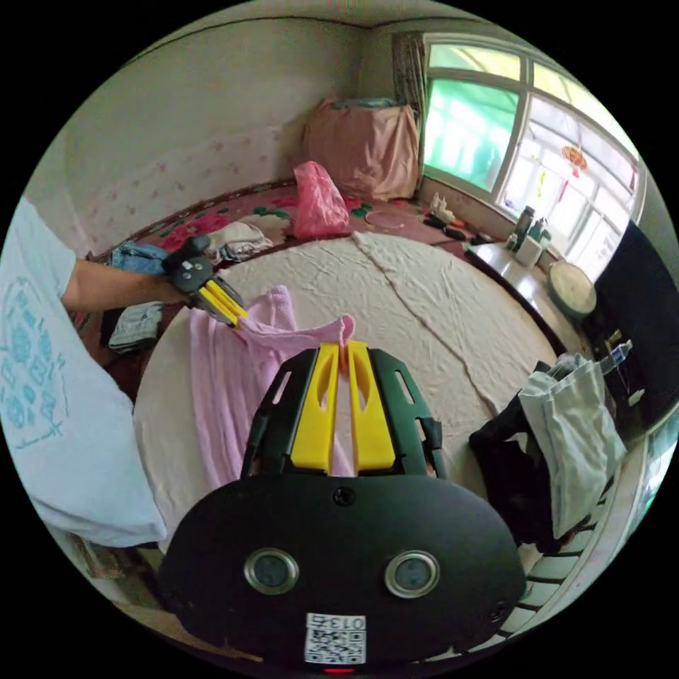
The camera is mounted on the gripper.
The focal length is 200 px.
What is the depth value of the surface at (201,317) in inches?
It's roughly 16.4 inches from the lens.

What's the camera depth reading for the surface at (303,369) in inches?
The surface at (303,369) sits about 3.7 inches away.

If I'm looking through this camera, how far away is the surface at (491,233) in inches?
It's roughly 36.0 inches from the lens.

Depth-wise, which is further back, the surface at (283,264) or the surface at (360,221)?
The surface at (360,221).

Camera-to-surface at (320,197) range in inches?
The camera is 26.9 inches from the surface at (320,197).

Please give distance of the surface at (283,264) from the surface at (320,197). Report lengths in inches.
Around 15.9 inches, point to point.

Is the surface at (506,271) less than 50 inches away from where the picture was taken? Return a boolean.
true

